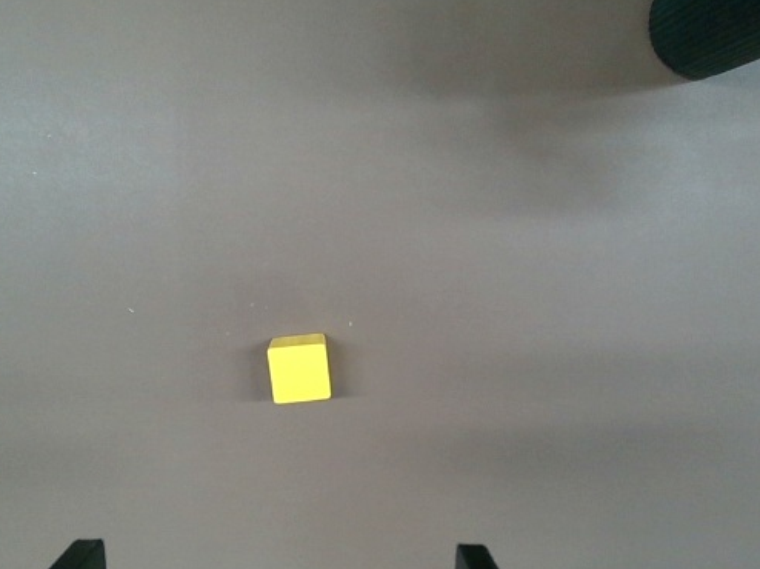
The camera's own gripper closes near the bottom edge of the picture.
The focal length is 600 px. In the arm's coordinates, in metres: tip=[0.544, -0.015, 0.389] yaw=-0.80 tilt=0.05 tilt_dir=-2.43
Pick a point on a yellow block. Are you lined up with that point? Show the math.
Yellow block: at (299, 356)
Where the gripper would land: (309, 348)
Offset right in the picture ≈ -0.009 m
Offset up in the picture ≈ -0.006 m
Picture right, in the arm's axes = (cos(yaw), sin(yaw)) = (cos(-0.80), sin(-0.80)) = (0.697, -0.717)
Picture up, in the arm's axes = (-sin(yaw), cos(yaw)) = (0.717, 0.697)
Move = offset right × picture right + offset up × picture up = -0.009 × (0.697, -0.717) + (-0.006) × (0.717, 0.697) = (-0.011, 0.002) m
Goal = tip + move = (0.544, -0.015) + (-0.011, 0.002) = (0.533, -0.013) m
Length of the move = √((-0.011)² + 0.002²) = 0.011 m
Lined up (within 0.02 m)? 0.011 < 0.02, so yes
